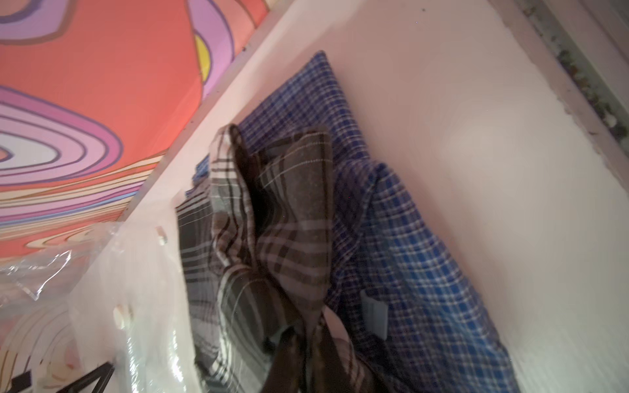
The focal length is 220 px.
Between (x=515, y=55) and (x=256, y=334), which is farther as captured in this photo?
(x=515, y=55)

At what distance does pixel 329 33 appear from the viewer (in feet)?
0.57

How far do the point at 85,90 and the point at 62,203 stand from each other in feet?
0.82

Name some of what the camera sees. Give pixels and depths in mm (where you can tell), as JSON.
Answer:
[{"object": "vacuum bag", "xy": [136, 307], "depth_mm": 410}, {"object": "shirt", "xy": [289, 221]}, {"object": "blue checked cloth", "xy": [408, 254]}]

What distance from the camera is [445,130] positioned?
0.14m

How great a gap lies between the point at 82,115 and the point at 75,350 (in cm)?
84.0

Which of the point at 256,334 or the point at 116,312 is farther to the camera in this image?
the point at 116,312

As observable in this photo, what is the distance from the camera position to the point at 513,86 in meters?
0.12

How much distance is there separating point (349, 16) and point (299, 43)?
1.85 inches

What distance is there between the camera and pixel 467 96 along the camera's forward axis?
0.432ft

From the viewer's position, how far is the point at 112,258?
1.524ft

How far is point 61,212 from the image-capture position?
382 millimetres

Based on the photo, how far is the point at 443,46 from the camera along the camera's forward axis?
5.39 inches

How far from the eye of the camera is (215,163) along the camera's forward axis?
5.83 inches

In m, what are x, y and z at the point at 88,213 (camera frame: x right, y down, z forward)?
(-0.414, 0.030, 0.418)

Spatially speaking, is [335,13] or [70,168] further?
[70,168]

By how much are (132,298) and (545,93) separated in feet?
1.96

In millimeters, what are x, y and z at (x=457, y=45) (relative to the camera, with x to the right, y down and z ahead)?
(91, -85, 133)
